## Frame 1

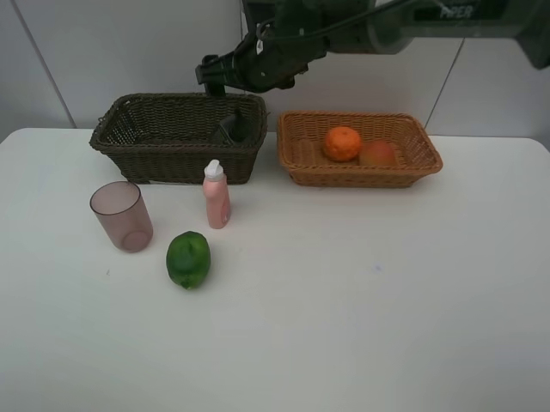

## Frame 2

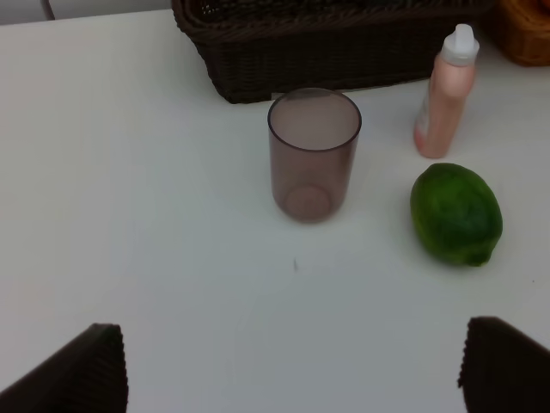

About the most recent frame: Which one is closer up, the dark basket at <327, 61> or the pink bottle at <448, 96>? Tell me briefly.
The nearer one is the pink bottle.
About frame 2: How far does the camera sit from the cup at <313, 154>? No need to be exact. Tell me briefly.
39 cm or so.
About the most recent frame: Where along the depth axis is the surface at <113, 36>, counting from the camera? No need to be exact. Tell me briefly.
I'd estimate 65 cm.
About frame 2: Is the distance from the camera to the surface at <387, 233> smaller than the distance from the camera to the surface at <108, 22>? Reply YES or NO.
YES
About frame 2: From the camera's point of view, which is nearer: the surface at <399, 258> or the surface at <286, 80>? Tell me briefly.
The surface at <399, 258>, it seems.
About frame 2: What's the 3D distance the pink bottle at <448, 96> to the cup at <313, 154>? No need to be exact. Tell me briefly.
Straight line: 14 cm.
